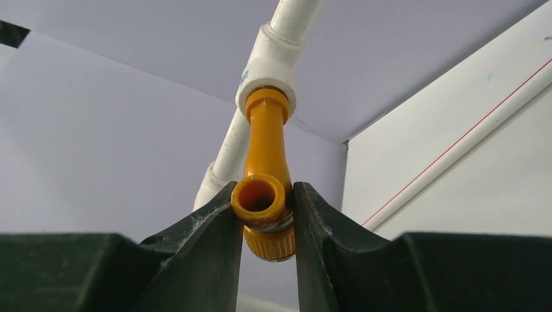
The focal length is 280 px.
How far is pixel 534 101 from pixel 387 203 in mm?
301

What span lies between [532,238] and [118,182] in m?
0.74

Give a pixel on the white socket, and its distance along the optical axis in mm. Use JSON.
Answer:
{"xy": [268, 65], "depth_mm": 171}

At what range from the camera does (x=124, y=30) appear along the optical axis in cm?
66.1

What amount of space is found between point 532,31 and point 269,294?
71.5 centimetres

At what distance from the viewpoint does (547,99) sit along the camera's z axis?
37.3 centimetres

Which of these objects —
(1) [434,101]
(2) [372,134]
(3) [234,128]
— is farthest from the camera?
(2) [372,134]

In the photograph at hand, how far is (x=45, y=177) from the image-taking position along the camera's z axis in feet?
2.01

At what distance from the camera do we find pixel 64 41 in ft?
2.40

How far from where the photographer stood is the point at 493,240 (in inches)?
1.32

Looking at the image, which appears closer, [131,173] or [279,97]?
[279,97]

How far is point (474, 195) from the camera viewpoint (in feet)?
1.40

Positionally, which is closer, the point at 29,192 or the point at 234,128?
the point at 234,128

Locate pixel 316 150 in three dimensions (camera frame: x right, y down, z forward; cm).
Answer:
(13.3, -1.4, 88.3)

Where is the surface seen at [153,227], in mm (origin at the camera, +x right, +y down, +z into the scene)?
(-278, 169, 645)

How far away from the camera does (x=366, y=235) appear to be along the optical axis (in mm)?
79

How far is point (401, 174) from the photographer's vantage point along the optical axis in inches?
23.48

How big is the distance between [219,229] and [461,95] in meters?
0.57

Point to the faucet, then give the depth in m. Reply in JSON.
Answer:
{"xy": [263, 201], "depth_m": 0.121}
